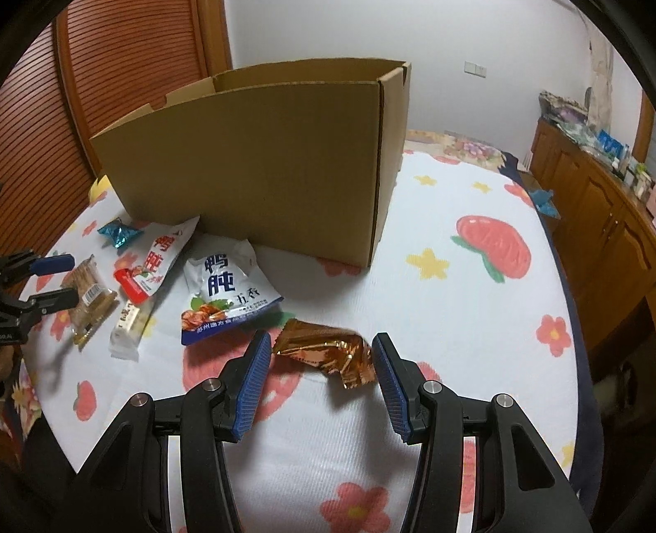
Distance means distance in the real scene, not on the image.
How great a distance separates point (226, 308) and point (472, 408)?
137 millimetres

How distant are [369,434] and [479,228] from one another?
0.632 feet

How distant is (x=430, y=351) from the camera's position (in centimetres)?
13.4

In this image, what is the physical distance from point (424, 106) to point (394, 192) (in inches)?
73.62

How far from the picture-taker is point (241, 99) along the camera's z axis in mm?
101

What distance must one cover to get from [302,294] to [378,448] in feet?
0.345

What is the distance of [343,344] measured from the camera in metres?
0.120

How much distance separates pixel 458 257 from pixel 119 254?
328 mm

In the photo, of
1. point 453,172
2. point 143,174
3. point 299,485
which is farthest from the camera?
point 453,172

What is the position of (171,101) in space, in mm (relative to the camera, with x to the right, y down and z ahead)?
(-214, -231, 246)

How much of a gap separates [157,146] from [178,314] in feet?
0.414

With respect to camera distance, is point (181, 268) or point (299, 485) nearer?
point (299, 485)

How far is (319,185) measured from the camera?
13.2cm

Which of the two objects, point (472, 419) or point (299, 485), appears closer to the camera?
point (472, 419)

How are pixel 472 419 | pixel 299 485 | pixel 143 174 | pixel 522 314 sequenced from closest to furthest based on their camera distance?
pixel 472 419 < pixel 299 485 < pixel 522 314 < pixel 143 174

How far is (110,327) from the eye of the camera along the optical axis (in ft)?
0.490

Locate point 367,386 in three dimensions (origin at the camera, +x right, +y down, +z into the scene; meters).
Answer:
(0.022, 0.064, 0.124)

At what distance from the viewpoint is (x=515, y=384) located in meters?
0.111

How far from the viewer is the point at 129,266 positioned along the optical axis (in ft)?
0.636

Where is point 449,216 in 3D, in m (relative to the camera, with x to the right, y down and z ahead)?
(0.112, -0.046, 0.212)

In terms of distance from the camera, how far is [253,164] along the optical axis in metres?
0.134

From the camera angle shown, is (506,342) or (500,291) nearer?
(506,342)

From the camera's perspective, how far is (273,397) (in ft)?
0.401
